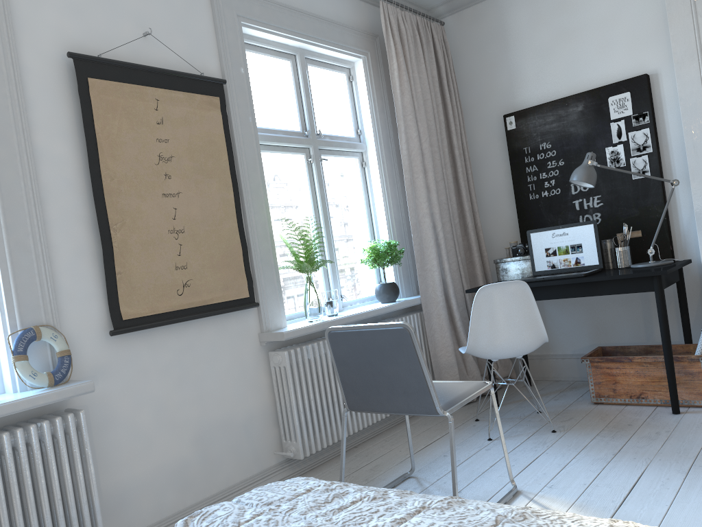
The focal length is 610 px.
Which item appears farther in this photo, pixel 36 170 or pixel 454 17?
pixel 454 17

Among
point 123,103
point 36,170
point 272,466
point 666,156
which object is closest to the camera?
point 36,170

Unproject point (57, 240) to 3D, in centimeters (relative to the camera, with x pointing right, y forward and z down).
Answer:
(-113, 233, -13)

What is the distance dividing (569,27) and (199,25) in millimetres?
2449

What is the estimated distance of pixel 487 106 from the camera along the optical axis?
14.5 feet

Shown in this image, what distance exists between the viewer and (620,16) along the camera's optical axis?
381 centimetres

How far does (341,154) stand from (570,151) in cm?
153

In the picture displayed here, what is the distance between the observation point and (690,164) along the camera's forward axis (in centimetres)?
350

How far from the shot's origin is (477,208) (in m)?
4.41

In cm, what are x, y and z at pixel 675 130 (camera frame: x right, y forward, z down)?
(197, 369, -87)

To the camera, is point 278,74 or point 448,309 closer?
point 278,74

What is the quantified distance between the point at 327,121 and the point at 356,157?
1.03 ft

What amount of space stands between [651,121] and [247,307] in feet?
8.82

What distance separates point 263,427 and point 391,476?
67 cm

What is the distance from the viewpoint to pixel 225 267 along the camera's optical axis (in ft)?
9.51

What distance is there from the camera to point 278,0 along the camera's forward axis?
343 cm

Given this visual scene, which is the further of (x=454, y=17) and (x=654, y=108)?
(x=454, y=17)

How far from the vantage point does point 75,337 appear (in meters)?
2.34

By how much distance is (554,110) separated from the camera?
4078 millimetres

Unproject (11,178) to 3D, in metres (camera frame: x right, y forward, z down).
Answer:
(-1.23, 2.21, -0.35)

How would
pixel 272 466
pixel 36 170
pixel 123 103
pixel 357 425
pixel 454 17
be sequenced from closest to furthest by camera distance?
1. pixel 36 170
2. pixel 123 103
3. pixel 272 466
4. pixel 357 425
5. pixel 454 17

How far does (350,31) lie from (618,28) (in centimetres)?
168

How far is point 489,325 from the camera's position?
125 inches
